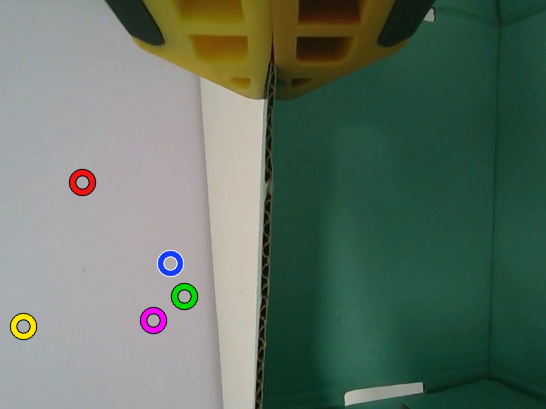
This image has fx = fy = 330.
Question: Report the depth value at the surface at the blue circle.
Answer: About 48.7 centimeters

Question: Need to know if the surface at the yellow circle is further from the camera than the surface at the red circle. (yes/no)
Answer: No

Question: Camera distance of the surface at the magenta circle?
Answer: About 45.1 centimeters

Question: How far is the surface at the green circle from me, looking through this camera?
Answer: About 47.9 centimeters

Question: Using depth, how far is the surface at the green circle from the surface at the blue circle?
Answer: About 5.3 centimeters

